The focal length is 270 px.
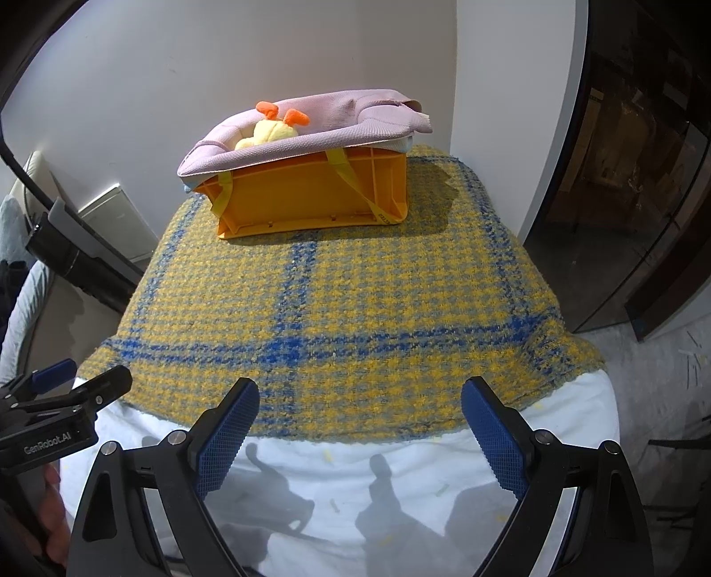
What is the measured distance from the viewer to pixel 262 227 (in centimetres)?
36.6

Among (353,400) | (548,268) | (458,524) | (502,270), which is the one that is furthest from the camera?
(548,268)

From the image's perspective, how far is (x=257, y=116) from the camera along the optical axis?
0.335 meters

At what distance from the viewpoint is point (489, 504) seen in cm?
14.9

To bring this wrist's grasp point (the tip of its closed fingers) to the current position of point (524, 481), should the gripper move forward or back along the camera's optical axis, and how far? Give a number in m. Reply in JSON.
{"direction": "back", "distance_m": 0.075}

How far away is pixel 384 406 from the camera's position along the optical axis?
222 millimetres

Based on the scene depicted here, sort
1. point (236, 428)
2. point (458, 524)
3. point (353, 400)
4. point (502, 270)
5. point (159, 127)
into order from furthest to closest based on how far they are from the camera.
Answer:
point (159, 127) → point (502, 270) → point (353, 400) → point (458, 524) → point (236, 428)

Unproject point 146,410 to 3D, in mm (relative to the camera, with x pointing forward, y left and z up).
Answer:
(221, 244, -124)

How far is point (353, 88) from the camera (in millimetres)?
425

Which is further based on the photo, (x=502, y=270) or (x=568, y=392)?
(x=502, y=270)

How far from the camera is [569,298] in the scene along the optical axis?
0.722 m

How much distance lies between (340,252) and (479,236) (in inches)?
7.31

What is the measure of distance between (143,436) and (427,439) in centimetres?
29.7

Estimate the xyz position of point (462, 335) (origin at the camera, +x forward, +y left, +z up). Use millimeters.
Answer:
(255, -104, -33)

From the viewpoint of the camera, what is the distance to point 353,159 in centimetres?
26.4

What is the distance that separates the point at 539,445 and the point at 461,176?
44.4cm

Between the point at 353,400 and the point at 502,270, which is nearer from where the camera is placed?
the point at 353,400

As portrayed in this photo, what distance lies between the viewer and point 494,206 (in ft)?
1.262

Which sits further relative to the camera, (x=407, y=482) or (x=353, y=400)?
(x=353, y=400)

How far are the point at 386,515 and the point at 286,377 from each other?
0.512ft

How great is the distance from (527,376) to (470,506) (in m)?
0.121

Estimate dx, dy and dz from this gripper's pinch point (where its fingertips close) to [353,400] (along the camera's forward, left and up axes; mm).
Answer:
(99, 5, -50)

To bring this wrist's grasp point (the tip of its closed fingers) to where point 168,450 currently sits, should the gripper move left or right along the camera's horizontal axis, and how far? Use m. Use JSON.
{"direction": "left", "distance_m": 0.059}

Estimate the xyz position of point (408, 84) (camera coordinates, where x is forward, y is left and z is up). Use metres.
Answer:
(0.410, -0.102, 0.446)

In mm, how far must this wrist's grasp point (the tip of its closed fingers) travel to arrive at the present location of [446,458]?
116

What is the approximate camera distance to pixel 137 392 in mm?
235

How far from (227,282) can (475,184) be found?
0.406m
